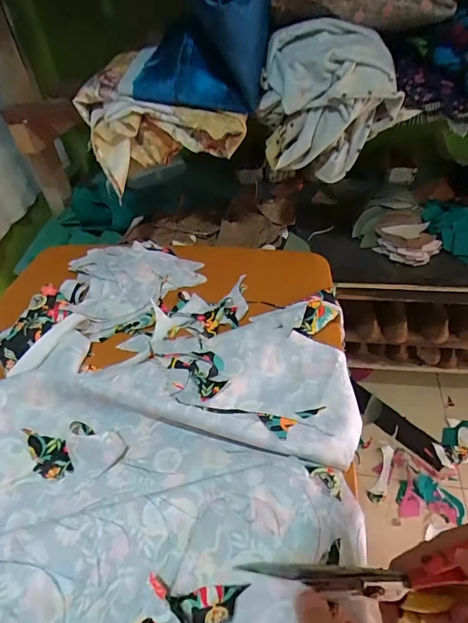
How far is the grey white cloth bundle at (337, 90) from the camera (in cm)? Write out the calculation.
Edge pixels: (330, 17), (330, 183)
Physical span ≈ 24.1 cm
Span in pixels = 183 - 17 = 166 px
Focal length ≈ 410 px
Distance = focal length · physical span / span in pixels = 410 · 24.1 / 166 = 59.5 cm
